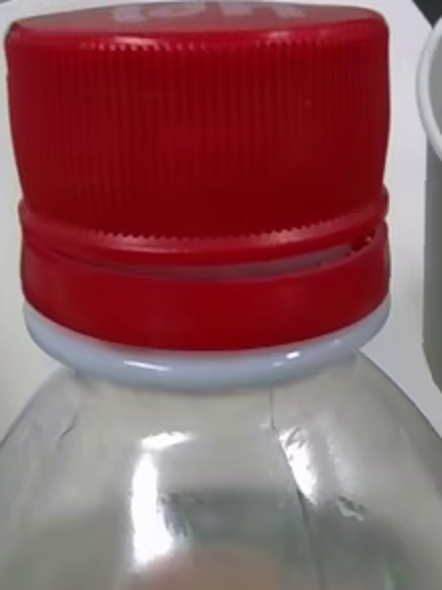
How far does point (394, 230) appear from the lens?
633mm

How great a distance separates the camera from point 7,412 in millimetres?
581

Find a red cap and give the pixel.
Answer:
[197,161]

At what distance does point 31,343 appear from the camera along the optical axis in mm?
613

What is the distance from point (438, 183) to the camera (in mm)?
396

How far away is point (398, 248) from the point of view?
2.044 ft

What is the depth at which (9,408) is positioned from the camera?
1.912ft
